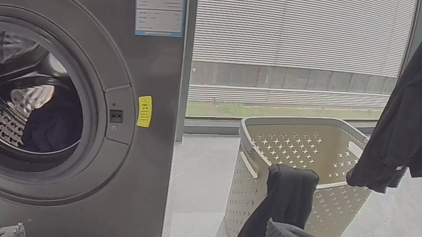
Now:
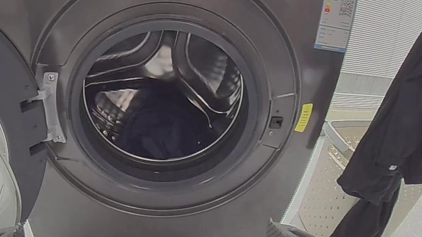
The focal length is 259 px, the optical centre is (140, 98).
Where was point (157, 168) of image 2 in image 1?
[32, 160]
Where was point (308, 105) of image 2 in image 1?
[146, 98]
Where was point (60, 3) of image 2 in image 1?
out of view
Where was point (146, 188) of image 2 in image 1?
[14, 177]
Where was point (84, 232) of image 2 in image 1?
out of view
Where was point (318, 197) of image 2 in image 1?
[235, 201]
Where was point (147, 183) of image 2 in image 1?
[14, 173]
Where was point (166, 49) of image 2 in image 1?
hidden
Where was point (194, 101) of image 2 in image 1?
hidden
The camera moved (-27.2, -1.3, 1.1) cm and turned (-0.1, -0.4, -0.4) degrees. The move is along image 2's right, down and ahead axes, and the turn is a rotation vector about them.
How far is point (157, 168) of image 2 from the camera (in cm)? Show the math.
Same point in image 1: (32, 160)
Lens distortion: too large to triangulate
Depth by eye ~ 53.3 cm
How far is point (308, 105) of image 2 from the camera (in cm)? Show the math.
Same point in image 1: (146, 98)
Lens distortion: too large to triangulate
Depth by eye ~ 39.2 cm
